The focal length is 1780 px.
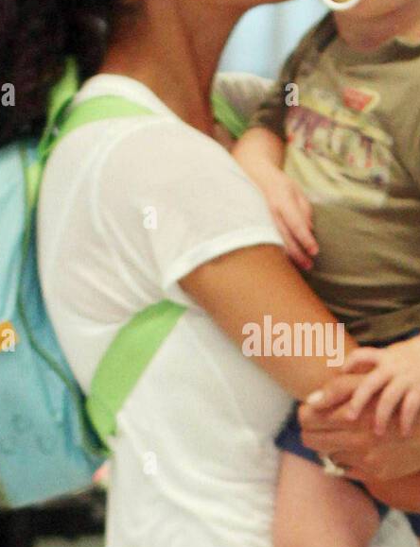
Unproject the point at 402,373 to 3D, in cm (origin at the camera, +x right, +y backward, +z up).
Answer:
(18, -163, -9)

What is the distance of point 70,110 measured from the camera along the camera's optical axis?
1784 mm

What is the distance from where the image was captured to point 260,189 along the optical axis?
5.88ft

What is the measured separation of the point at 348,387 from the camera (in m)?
1.61

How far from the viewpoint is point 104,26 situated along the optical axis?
6.09ft

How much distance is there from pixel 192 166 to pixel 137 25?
25cm

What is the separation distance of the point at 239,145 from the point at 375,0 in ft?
0.74

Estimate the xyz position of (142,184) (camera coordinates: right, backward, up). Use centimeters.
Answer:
(-6, -166, 8)

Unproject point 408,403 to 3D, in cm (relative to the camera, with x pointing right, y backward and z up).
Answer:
(18, -163, -12)

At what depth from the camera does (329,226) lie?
1.78m

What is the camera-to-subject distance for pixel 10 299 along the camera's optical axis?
5.78 ft

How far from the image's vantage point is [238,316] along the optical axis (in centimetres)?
163

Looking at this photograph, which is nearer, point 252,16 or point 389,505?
point 389,505

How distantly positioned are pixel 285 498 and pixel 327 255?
0.26m

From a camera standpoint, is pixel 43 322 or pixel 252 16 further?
pixel 252 16

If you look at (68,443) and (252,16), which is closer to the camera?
(68,443)

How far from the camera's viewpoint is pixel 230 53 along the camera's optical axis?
995 inches

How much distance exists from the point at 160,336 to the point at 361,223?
0.24m

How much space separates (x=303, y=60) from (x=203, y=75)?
11 cm

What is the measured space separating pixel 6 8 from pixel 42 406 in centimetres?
40

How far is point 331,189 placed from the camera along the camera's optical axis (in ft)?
5.85
